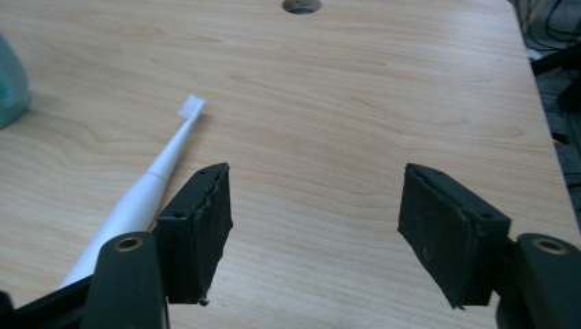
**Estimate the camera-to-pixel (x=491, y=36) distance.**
approx. 324 millimetres

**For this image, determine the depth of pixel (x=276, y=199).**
approx. 208 millimetres

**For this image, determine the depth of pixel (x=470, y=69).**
approx. 290 millimetres

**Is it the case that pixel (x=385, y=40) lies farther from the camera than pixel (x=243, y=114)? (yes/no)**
yes

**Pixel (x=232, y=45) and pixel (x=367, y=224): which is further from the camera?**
pixel (x=232, y=45)

